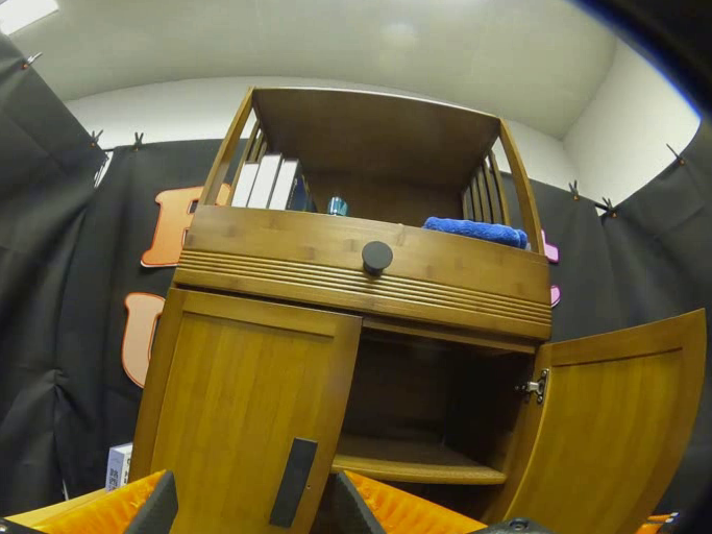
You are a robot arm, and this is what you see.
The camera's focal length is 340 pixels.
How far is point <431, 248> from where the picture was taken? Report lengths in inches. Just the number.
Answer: 18.6
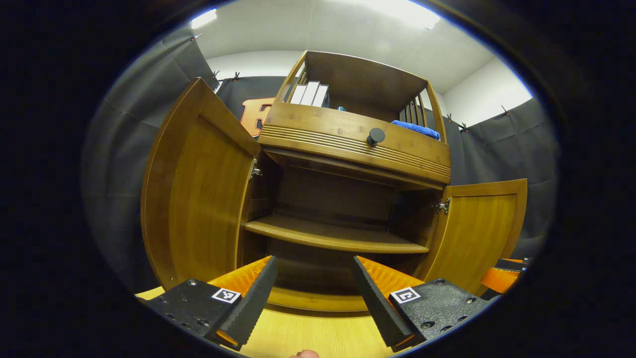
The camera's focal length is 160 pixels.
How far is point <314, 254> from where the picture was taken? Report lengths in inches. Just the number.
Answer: 25.7
